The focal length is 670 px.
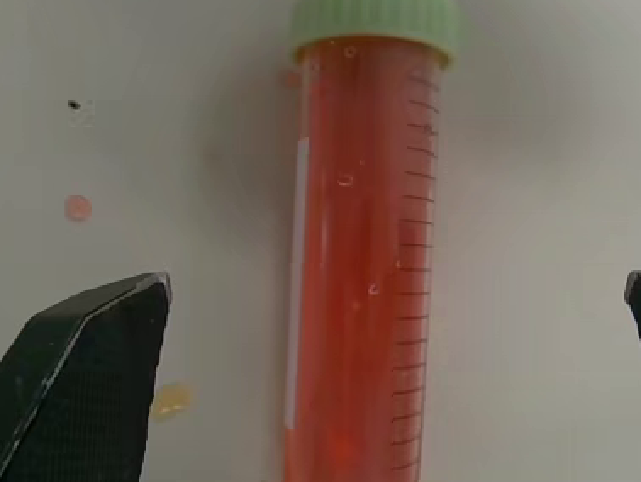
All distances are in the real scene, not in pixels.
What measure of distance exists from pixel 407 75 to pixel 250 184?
4.3cm

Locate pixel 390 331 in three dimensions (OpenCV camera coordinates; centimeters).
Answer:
(1.4, 1.8, 13.5)

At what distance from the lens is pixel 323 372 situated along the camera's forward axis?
136mm

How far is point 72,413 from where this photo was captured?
6.9 cm

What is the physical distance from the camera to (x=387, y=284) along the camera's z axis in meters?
0.135

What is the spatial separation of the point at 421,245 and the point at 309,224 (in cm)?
2.4

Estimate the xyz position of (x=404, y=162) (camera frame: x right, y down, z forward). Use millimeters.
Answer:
(17, -16, 136)

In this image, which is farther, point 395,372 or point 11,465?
point 395,372

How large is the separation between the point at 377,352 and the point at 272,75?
0.218 ft

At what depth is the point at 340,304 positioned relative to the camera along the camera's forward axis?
13.5 centimetres

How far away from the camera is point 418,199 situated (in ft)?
0.453

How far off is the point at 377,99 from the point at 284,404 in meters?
0.069

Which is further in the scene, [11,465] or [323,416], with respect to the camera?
[323,416]

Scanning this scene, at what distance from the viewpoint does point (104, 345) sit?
0.256 ft

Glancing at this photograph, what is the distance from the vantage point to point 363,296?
0.134 m

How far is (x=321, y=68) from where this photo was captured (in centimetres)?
13.7

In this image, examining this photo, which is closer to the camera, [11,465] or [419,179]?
[11,465]

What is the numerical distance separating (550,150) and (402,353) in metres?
0.059

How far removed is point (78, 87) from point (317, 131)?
58 millimetres

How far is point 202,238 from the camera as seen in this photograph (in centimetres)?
15.1

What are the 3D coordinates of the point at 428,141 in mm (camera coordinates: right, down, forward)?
(23, -21, 140)
